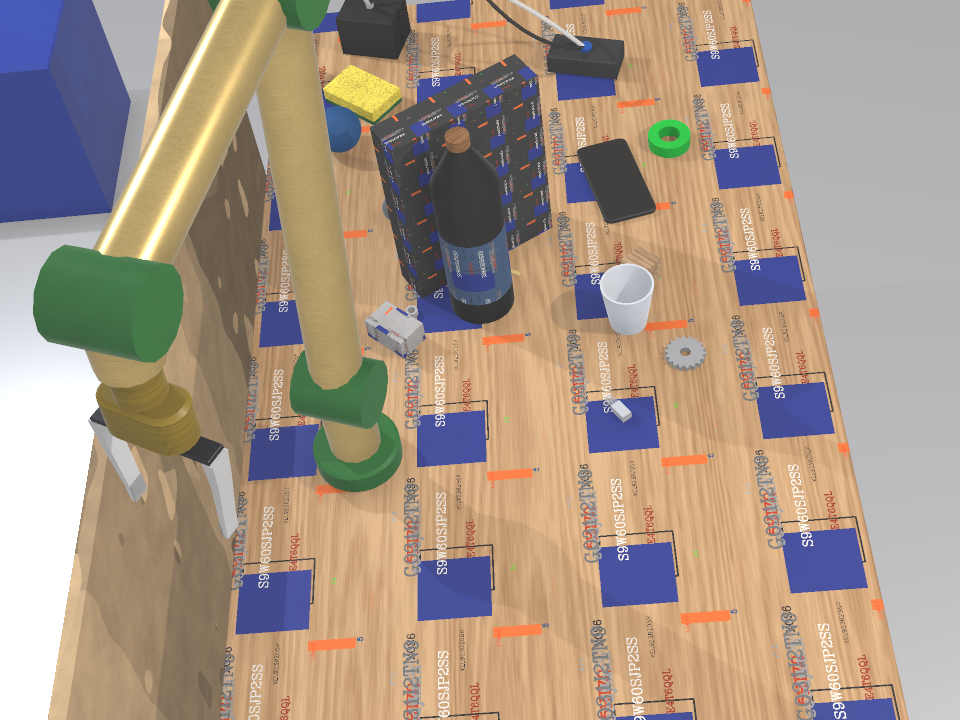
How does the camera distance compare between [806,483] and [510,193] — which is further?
[510,193]

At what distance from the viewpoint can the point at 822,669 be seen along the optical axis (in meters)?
1.667

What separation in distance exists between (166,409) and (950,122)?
2194mm

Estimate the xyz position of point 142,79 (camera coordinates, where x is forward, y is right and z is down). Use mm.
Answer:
(3393, -772, -641)

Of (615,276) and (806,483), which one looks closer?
(806,483)

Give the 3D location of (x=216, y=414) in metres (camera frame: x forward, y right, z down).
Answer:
(2.247, -0.399, 0.083)

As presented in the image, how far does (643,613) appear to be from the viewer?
5.686 feet

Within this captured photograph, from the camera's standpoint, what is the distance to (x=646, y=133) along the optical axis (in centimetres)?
222.1

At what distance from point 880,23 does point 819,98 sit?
276 millimetres

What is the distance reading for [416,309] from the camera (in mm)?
2044

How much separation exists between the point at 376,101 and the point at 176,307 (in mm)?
1089

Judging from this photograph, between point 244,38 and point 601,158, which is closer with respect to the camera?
point 244,38

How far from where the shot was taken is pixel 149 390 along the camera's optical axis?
1.297 m

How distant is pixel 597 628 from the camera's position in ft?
5.667

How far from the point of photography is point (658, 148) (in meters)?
2.177

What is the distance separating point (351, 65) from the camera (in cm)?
234.4

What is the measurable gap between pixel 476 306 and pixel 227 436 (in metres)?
0.529
